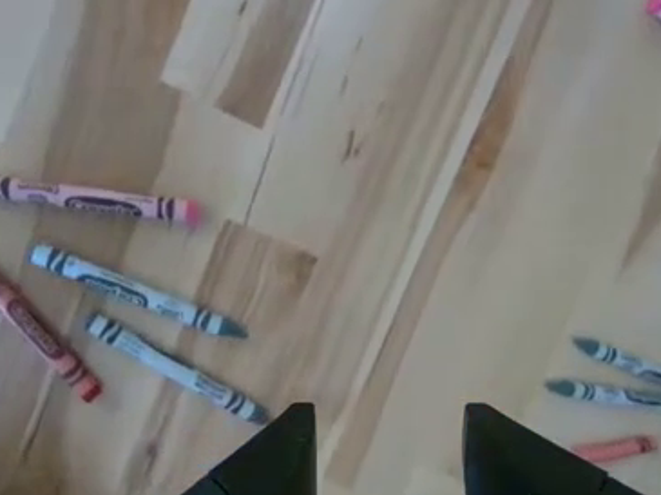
Which way the grey crayon at pixel [602, 352] moves to reach the grey-white crayon at pixel [51, 256], left or right in the image: left.
The answer for where the grey crayon at pixel [602, 352] is vertically in the image relative to the grey-white crayon at pixel [51, 256] is down.
